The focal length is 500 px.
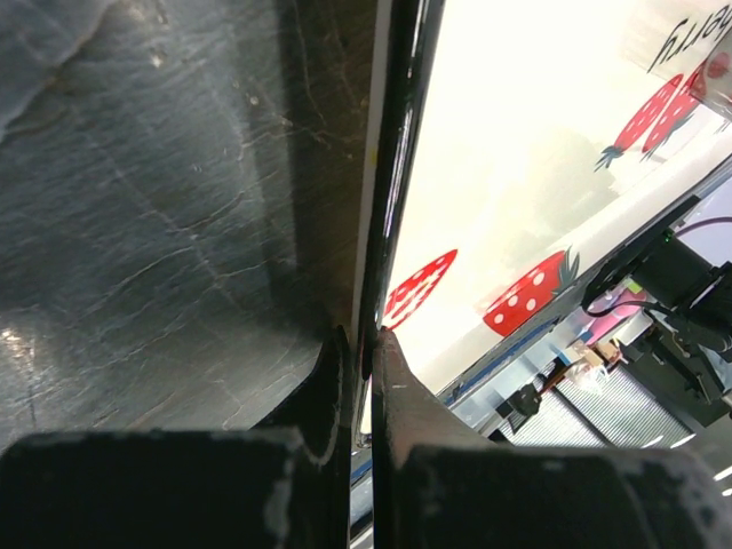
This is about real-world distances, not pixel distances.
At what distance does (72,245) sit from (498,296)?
215 mm

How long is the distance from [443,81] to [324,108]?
27 mm

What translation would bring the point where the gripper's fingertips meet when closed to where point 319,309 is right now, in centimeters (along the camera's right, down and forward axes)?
(-1.2, -1.0, -1.8)

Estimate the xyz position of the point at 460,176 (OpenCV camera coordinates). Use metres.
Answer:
(0.024, -0.025, 0.128)

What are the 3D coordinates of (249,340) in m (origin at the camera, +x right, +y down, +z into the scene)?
(-0.028, 0.016, 0.118)

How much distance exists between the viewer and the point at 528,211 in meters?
0.188

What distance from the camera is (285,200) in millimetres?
89

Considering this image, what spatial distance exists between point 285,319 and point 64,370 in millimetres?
50

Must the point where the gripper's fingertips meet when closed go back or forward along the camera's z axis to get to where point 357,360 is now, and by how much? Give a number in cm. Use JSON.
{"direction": "back", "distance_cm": 3.5}

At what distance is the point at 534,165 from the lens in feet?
0.513

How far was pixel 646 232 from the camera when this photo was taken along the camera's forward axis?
499 millimetres

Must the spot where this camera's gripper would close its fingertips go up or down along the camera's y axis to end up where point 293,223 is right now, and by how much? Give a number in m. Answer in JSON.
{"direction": "up", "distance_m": 0.029}

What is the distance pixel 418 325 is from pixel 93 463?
6.49 inches

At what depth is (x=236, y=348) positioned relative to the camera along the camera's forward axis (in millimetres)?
117

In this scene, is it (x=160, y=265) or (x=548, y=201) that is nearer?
(x=160, y=265)

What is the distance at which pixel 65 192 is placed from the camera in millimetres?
61

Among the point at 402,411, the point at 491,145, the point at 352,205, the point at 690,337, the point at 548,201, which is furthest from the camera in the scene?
the point at 690,337

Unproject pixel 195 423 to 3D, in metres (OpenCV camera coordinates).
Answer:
(-0.046, 0.040, 0.132)

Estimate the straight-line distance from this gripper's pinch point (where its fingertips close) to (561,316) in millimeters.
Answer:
391

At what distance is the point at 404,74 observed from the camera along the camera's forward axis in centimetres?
7.8

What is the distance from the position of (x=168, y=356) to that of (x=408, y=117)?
6.6 cm

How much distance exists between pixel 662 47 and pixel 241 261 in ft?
0.484

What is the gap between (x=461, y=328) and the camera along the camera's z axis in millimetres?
249

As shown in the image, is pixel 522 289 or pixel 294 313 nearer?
pixel 294 313

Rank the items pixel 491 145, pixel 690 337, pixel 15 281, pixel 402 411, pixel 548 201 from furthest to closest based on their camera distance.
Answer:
pixel 690 337, pixel 548 201, pixel 491 145, pixel 402 411, pixel 15 281

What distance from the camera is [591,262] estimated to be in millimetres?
391

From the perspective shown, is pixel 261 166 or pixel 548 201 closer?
pixel 261 166
